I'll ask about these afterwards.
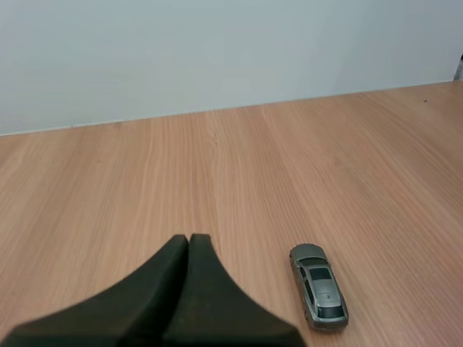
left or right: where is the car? right
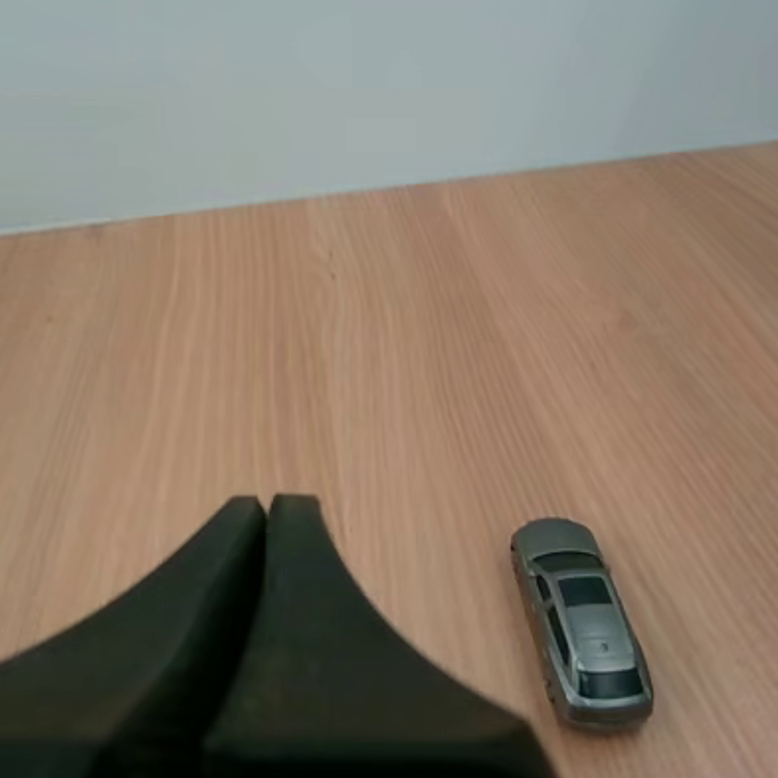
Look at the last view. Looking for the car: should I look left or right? right
